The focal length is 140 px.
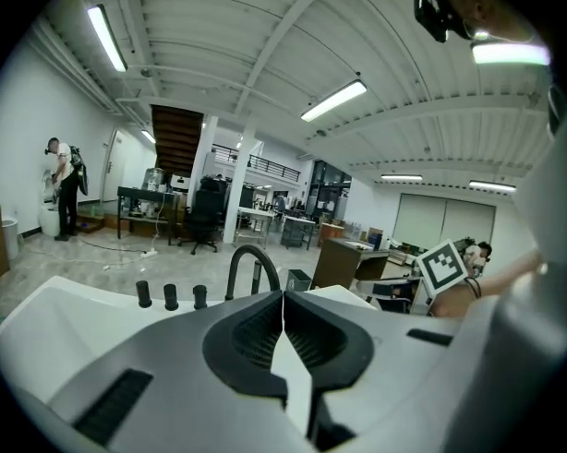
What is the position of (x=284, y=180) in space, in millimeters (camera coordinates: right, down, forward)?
(58, -1847, 5386)

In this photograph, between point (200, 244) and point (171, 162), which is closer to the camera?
point (200, 244)

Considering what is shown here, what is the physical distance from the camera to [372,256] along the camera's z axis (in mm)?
1298

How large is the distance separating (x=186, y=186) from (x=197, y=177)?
0.555 metres

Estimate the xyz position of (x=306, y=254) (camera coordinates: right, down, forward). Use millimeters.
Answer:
(567, 698, 3442)

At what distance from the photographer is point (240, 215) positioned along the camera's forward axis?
9.506 ft

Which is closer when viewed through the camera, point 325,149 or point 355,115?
point 355,115

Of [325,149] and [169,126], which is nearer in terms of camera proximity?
[169,126]

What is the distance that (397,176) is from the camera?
122.99 inches

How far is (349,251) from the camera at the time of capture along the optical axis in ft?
4.090

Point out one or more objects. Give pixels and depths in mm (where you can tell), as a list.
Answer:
- person (65, 185)
- spout (233, 275): 442 mm

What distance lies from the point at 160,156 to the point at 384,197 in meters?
7.439

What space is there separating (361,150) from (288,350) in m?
4.242

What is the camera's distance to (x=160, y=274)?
1269 mm

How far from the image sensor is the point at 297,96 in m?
1.865

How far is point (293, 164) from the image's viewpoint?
522.7 cm

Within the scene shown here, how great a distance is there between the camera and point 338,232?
4.125m

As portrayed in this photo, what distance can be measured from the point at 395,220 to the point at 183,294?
5.764m
